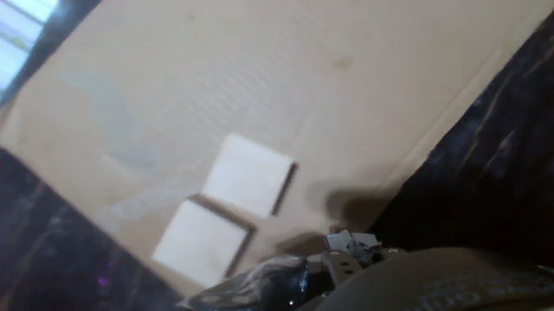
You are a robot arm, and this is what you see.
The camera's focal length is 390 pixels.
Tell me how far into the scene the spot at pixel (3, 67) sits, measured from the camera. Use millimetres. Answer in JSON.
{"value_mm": 334}
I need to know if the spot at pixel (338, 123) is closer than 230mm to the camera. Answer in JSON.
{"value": false}
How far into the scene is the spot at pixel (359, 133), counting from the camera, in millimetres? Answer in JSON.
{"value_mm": 333}
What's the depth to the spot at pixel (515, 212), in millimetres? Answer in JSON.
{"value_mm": 340}
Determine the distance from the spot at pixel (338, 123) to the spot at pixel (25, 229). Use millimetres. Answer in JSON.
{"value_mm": 280}
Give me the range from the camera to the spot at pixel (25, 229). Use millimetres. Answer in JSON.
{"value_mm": 334}
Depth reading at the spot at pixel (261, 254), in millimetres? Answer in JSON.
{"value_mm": 331}
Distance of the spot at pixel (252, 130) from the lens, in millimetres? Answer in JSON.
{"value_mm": 331}
